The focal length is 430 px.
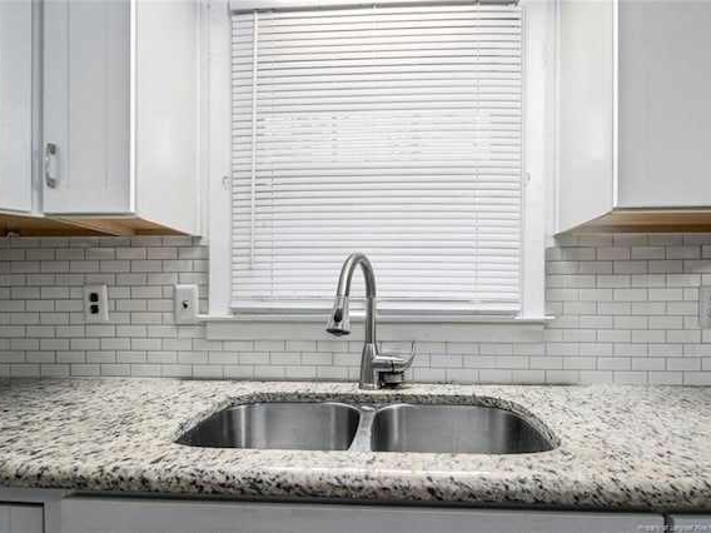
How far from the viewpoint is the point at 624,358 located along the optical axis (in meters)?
1.30

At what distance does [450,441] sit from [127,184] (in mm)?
1082

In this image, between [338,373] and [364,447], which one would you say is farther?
[338,373]

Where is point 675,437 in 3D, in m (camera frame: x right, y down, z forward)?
(0.67, 0.36, 0.88)

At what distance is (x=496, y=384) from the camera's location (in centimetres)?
132

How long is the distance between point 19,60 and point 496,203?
1.31m

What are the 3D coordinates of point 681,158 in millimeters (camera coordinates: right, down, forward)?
(738, -245, 949)

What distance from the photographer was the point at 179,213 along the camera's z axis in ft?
4.30

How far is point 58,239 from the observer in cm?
146

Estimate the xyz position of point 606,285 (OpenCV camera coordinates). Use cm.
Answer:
(78, 6, 130)

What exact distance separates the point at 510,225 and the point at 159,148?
3.43 feet

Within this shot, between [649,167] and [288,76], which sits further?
[288,76]

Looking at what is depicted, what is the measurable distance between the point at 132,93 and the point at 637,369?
1.60m

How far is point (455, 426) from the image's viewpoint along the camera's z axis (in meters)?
1.21

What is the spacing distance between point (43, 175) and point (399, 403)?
109cm

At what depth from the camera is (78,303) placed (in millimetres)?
1451

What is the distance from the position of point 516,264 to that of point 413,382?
489mm

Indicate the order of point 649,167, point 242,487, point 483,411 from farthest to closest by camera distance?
point 483,411, point 649,167, point 242,487

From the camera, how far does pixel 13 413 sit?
1.09 metres

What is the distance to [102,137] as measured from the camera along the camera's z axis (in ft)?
3.54

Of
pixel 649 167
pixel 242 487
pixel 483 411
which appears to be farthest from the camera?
pixel 483 411

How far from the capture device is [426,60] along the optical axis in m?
1.35

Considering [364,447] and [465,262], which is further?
[465,262]
